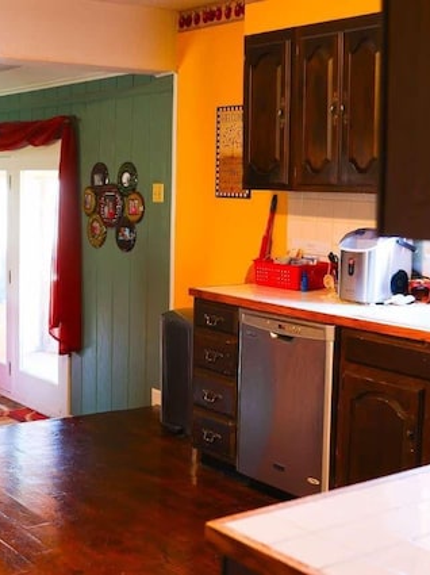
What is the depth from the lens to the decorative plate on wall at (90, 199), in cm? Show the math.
Opposite edges: (91, 186), (89, 215)
Physical span parallel to the image plane ≈ 20.3 cm
Span in the image = √((91 - 89)² + (215 - 186)²) = 29 px
Focal length ≈ 920 px
Depth = focal length × physical span / span in the image = 920 × 20.3 / 29 = 644.0 cm
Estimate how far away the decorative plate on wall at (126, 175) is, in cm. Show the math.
Opposite edges: (126, 161), (126, 193)
Physical span parallel to the image plane ≈ 20.9 cm
Span in the image = 193 - 161 = 32 px
Depth = focal length × physical span / span in the image = 920 × 20.9 / 32 = 600.9 cm
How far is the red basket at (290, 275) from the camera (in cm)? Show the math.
Opposite edges: (252, 270), (328, 273)
Physical span parallel to the image plane ≈ 37.2 cm
Span in the image = √((328 - 252)² + (273 - 270)²) = 76 px
Depth = focal length × physical span / span in the image = 920 × 37.2 / 76 = 450.3 cm
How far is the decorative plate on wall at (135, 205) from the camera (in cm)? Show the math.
Opposite edges: (135, 190), (134, 223)
Physical span parallel to the image plane ≈ 21.5 cm
Span in the image = √((135 - 134)² + (223 - 190)²) = 33 px
Depth = focal length × physical span / span in the image = 920 × 21.5 / 33 = 599.4 cm
